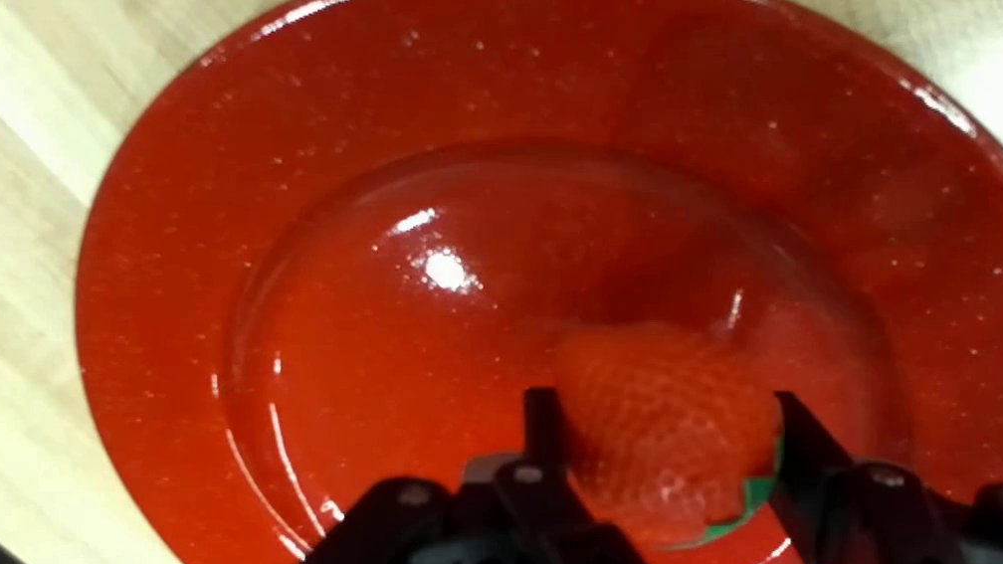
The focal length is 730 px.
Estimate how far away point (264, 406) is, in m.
0.224
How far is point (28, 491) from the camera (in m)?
0.286
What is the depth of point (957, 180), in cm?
13.7
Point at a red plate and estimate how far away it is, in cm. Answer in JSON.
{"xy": [173, 298], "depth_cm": 19.4}
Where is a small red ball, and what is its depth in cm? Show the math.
Pixel: (665, 443)
Edge pixels: (659, 322), (683, 550)
Apparent size = sqrt((683 - 659)**2 + (550 - 322)**2) = 229 px
Physical size ~ 4.9 cm
Distance from the camera = focal length * physical size / apparent size = 730 * 4.9 / 229 = 15.6 cm
